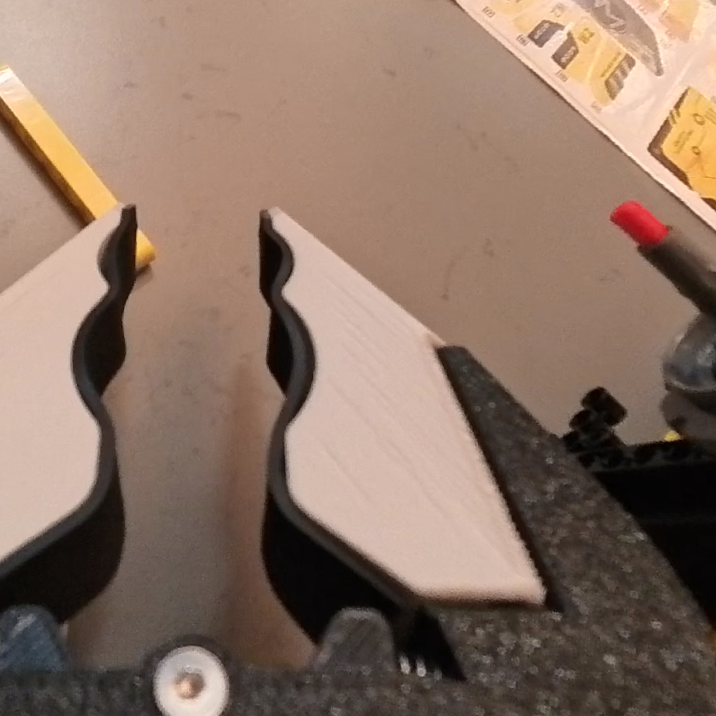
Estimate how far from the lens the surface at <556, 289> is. 235 millimetres
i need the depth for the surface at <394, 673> 60 millimetres
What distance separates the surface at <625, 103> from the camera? 283 millimetres
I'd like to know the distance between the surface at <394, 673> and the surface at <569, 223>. 213 millimetres
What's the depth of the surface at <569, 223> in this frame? 247 millimetres
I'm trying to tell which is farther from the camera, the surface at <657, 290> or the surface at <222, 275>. the surface at <657, 290>
